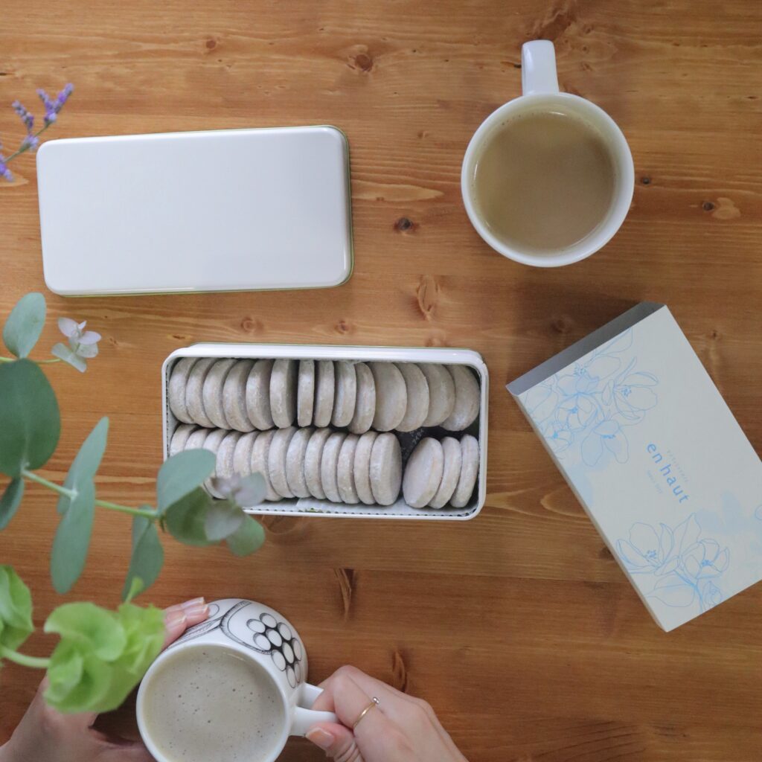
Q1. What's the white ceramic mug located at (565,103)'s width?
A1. 0.090m.

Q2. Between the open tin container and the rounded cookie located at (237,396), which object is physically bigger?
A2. The open tin container.

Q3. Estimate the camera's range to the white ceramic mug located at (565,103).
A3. 0.587m.

